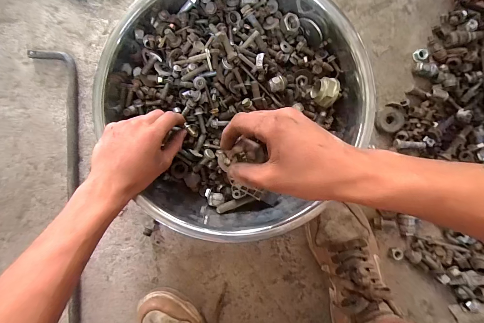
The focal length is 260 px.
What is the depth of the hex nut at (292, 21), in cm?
36.7
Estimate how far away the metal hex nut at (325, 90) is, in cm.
36.4
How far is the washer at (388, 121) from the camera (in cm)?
44.0
